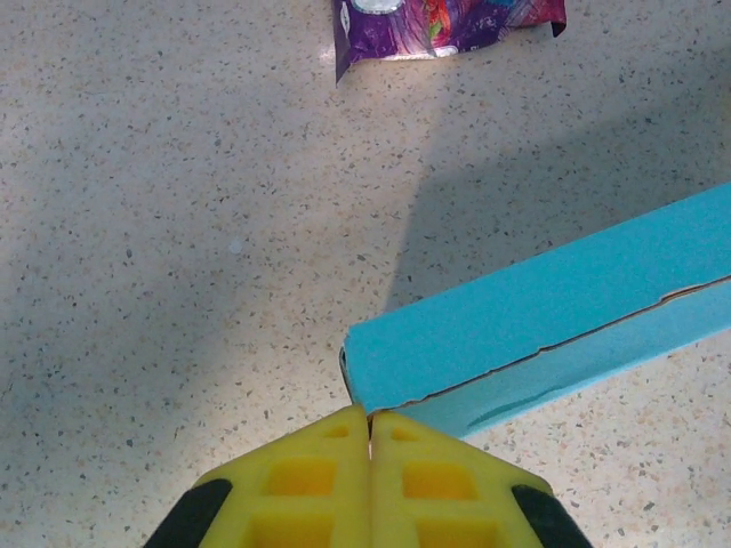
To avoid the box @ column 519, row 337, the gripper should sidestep left.
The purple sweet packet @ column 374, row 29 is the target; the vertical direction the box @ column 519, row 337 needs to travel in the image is up.
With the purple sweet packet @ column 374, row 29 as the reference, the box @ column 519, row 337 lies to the right in the picture.
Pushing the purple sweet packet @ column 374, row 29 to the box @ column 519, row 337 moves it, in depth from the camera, closer
